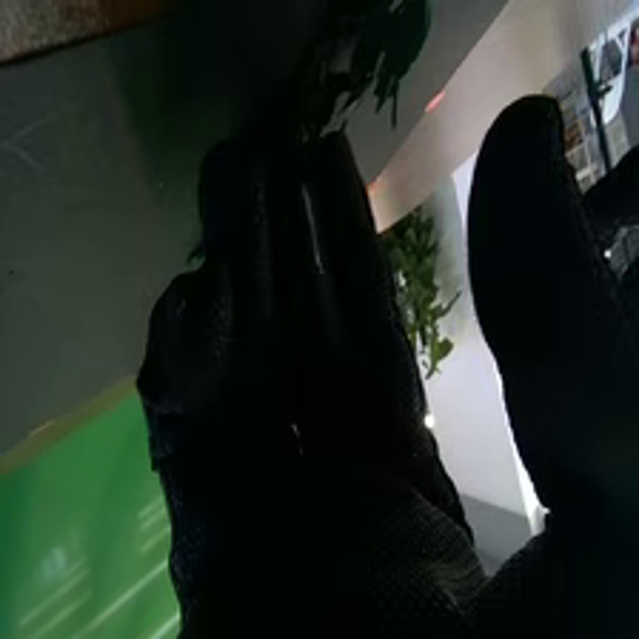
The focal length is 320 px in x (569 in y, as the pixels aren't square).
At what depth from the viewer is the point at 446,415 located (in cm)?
287.5

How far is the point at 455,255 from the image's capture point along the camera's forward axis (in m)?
2.636

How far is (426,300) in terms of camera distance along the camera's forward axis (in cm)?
266.5

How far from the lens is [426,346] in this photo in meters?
2.723

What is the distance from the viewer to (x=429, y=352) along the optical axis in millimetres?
2744

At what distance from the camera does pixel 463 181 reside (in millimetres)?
2494

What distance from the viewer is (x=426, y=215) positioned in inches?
109.62

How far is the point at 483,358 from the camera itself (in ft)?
8.519
